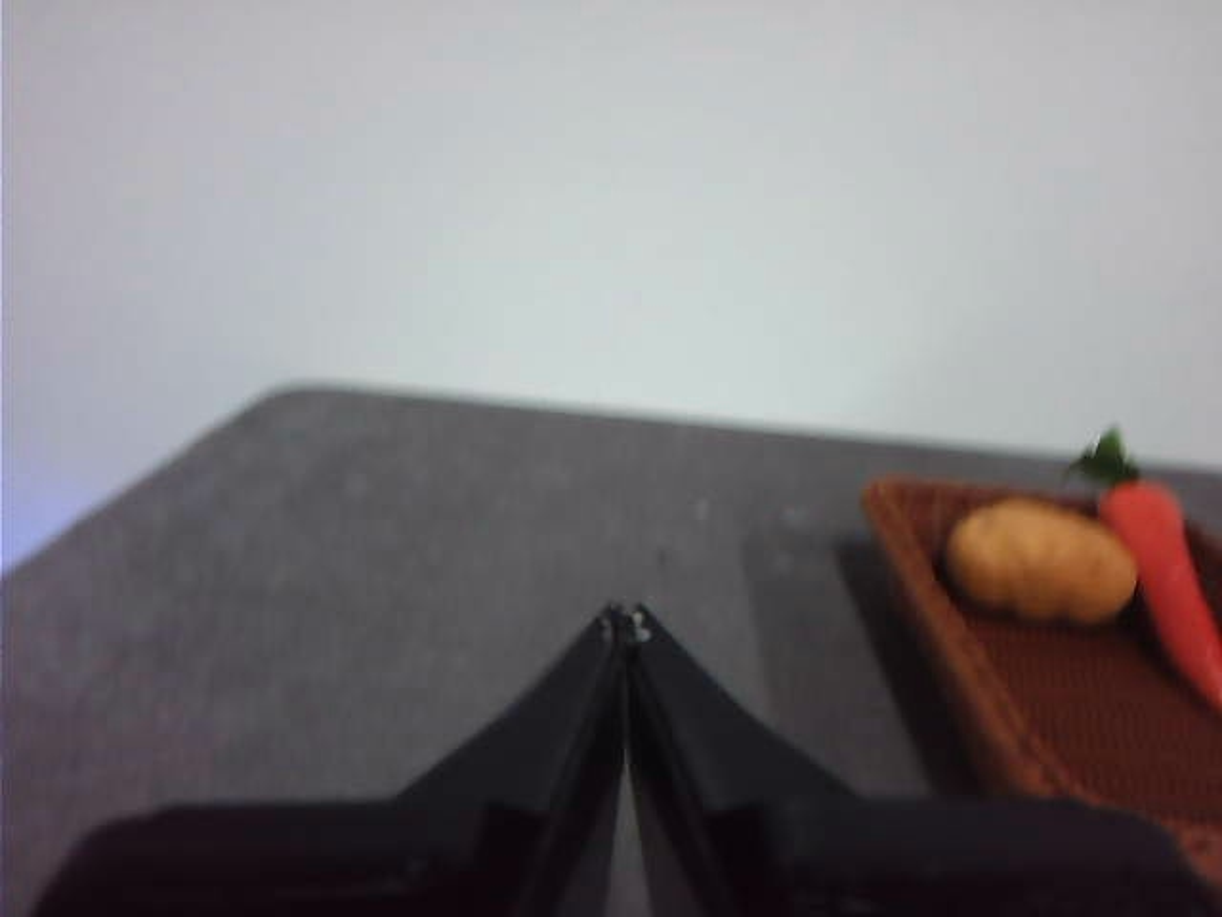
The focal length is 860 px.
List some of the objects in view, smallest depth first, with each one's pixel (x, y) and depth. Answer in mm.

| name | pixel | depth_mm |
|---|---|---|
| brown tray | [1098, 717] | 401 |
| yellow potato | [1030, 558] | 456 |
| red chili pepper | [1144, 514] | 482 |

